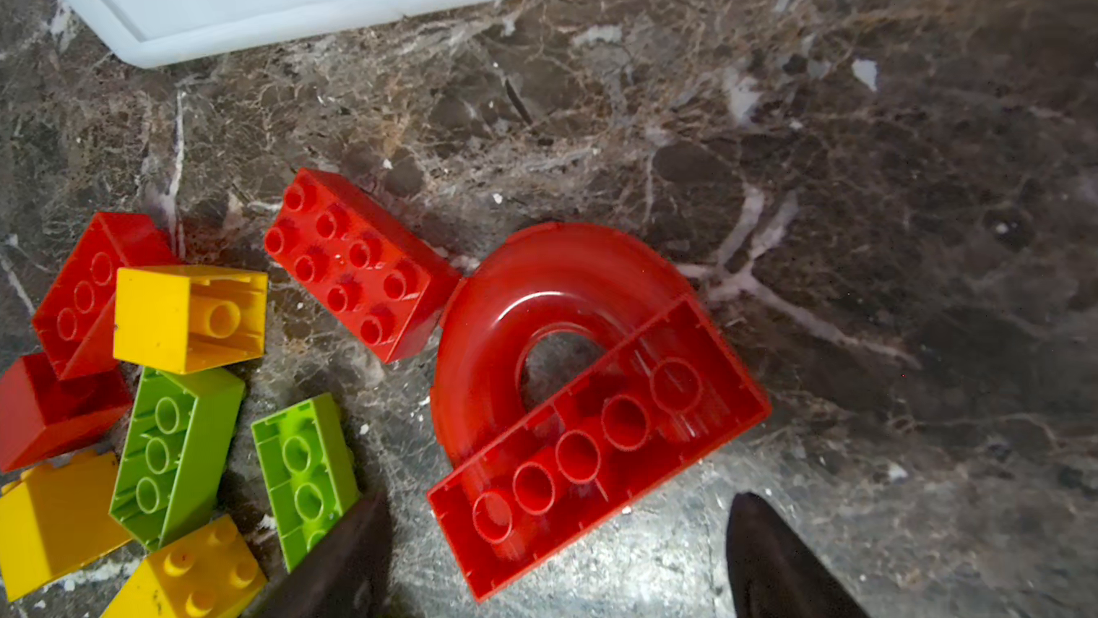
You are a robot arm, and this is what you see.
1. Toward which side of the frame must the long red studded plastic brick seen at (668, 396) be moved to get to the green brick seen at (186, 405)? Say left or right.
Left.
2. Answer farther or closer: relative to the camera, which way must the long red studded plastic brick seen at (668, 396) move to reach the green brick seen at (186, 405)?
Farther.
